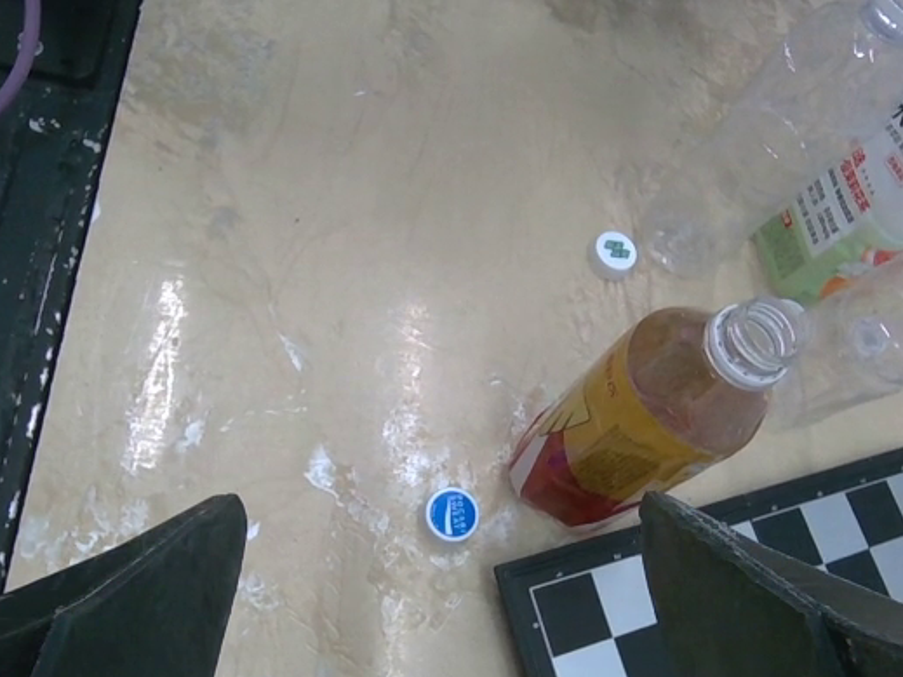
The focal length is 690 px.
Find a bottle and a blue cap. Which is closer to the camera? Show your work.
Bottle: pixel (674, 399), depth ≈ 25.4 cm
Blue cap: pixel (451, 509), depth ≈ 36.0 cm
Depths: 25.4 < 36.0
Answer: bottle
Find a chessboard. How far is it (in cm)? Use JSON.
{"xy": [882, 522], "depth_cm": 41.3}
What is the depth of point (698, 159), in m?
0.406
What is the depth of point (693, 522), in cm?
12.1
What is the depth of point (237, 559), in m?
0.146
